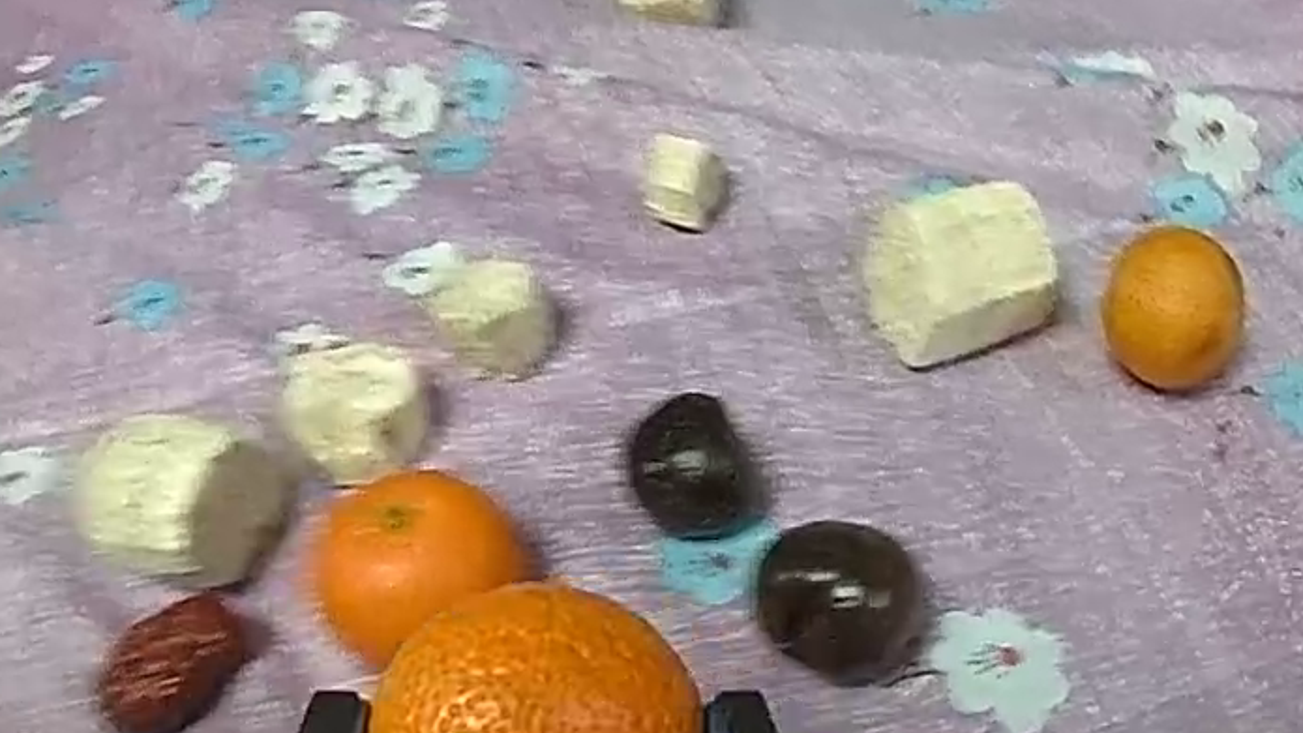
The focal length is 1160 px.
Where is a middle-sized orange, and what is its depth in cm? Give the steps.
Position in the image: (417, 563)
Opposite edges: (317, 606), (496, 500)
Span in the image = sqrt((496 - 317)^2 + (606 - 500)^2) = 208 px
True span ≈ 3.3 cm
Distance = focal length * true span / span in the image = 1160 * 3.3 / 208 = 18.4 cm
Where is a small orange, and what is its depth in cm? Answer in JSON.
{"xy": [1172, 310], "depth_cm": 18.4}
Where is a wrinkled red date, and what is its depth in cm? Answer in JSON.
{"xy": [173, 666], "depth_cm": 18.1}
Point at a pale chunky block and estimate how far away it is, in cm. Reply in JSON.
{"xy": [960, 276], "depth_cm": 20.1}
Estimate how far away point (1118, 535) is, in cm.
17.8
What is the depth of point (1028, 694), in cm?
16.1
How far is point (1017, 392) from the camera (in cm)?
20.5
